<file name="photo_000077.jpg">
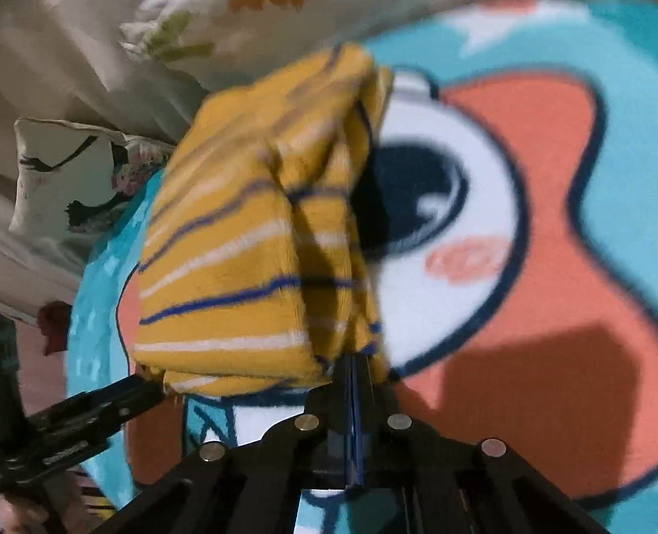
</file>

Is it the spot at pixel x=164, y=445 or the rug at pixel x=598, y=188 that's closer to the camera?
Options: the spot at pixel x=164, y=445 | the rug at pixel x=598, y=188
the rug at pixel x=598, y=188
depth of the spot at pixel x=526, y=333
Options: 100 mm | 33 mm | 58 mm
100 mm
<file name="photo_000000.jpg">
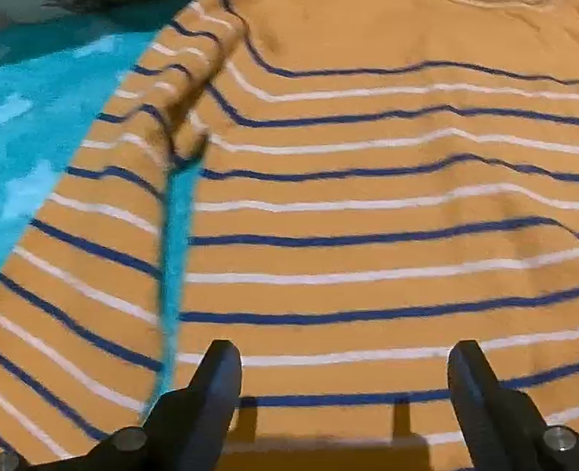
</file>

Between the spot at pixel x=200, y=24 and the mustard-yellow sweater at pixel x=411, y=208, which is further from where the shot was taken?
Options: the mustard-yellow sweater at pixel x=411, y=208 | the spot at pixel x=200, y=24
the spot at pixel x=200, y=24
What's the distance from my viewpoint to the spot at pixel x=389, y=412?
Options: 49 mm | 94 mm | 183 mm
183 mm
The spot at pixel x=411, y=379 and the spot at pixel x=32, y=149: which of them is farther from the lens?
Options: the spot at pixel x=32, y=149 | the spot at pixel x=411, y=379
the spot at pixel x=32, y=149
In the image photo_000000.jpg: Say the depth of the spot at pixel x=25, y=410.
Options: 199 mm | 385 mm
199 mm
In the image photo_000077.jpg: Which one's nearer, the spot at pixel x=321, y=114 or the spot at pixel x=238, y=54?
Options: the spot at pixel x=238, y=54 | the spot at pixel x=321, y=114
the spot at pixel x=321, y=114
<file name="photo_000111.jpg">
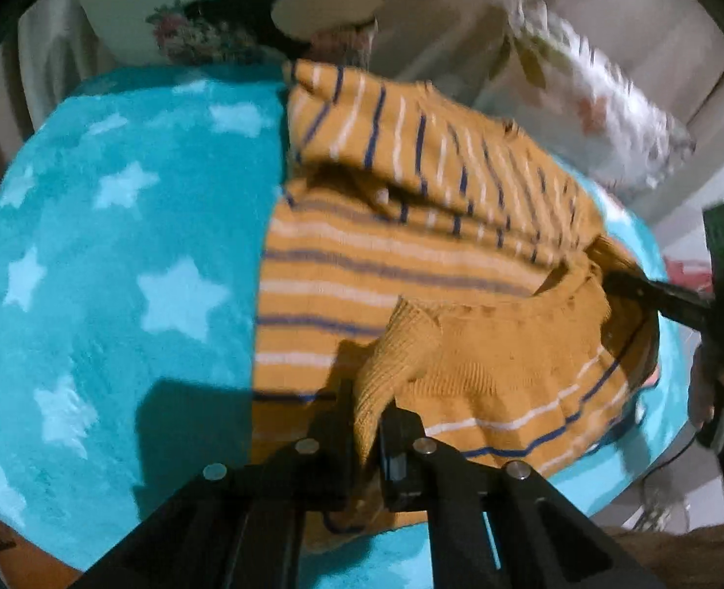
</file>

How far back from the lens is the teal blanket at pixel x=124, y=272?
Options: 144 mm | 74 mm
144 mm
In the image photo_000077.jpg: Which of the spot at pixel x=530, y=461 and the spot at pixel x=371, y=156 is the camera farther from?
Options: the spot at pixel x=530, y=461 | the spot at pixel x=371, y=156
the spot at pixel x=371, y=156
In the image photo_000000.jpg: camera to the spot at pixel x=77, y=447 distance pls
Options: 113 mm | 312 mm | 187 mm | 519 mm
187 mm
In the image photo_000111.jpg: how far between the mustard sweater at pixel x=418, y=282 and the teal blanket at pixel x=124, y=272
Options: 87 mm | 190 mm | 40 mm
190 mm
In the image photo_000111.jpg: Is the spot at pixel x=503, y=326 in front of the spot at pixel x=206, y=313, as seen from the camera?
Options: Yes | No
No
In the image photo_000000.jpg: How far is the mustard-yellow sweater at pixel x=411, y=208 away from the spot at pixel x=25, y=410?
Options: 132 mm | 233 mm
233 mm
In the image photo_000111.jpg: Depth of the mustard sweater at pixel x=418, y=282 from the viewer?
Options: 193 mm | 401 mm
193 mm
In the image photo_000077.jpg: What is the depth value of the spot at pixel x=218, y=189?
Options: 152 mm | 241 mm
152 mm
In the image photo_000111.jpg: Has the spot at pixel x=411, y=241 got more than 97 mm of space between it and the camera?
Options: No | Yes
Yes
